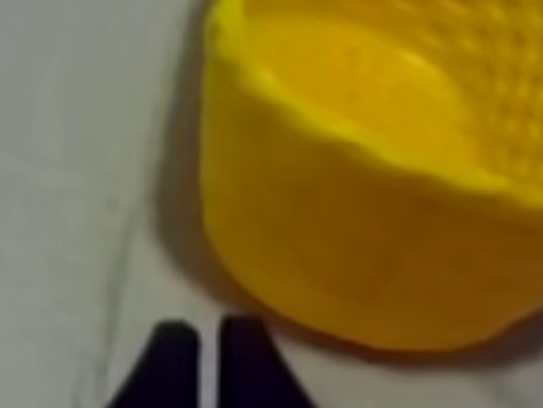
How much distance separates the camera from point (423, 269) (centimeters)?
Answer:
Roughly 29.5 cm from the viewpoint.
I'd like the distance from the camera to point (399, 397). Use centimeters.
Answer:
It's about 33.4 cm away.
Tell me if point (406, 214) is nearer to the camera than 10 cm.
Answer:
no
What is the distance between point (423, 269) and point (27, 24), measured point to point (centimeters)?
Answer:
Around 21.7 cm.
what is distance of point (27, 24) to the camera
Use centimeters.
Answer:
Depth: 40.1 cm.
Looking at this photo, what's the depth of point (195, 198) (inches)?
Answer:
Depth: 14.4 in.
